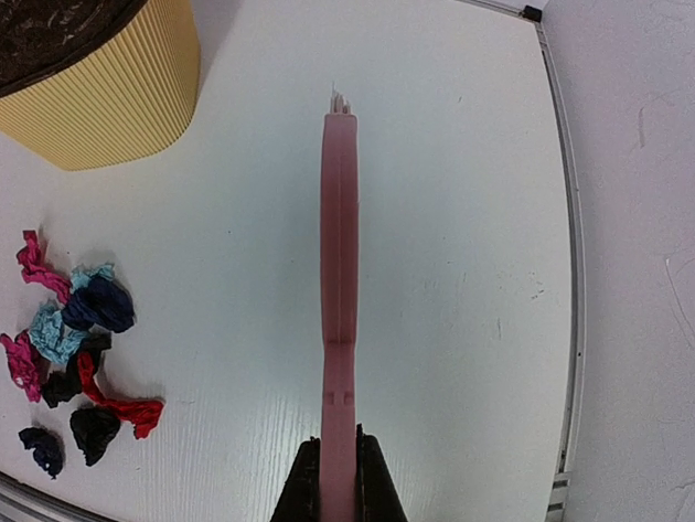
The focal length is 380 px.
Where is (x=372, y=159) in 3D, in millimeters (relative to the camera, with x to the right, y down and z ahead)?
(25, -103, 375)

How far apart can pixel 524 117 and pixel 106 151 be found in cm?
47.4

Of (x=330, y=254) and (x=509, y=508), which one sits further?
(x=509, y=508)

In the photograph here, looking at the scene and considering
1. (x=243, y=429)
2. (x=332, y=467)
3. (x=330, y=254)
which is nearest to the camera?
(x=332, y=467)

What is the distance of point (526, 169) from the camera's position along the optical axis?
1.290 ft

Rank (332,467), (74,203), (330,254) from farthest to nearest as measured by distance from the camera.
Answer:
(74,203) → (330,254) → (332,467)

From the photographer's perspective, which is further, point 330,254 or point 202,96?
point 202,96

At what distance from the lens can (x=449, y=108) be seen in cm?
40.0

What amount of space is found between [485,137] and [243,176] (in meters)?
0.269

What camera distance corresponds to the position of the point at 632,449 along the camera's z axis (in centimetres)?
26.3

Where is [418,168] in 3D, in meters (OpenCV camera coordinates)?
(0.073, -0.095, 0.378)

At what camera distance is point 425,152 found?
1.257 ft

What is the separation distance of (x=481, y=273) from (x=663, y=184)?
21.1cm

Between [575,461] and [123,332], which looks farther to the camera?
[575,461]

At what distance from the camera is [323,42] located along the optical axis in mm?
406

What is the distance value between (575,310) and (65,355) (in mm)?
538

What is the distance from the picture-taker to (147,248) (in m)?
0.334

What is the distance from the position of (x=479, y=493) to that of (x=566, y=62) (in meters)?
0.548

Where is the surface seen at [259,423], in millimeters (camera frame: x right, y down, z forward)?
(-78, 145, 311)

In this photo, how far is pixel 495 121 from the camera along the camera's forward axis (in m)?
0.403

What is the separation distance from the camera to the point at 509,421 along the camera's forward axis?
33.2cm

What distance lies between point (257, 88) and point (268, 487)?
40.7cm

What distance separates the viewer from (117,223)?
33.6cm
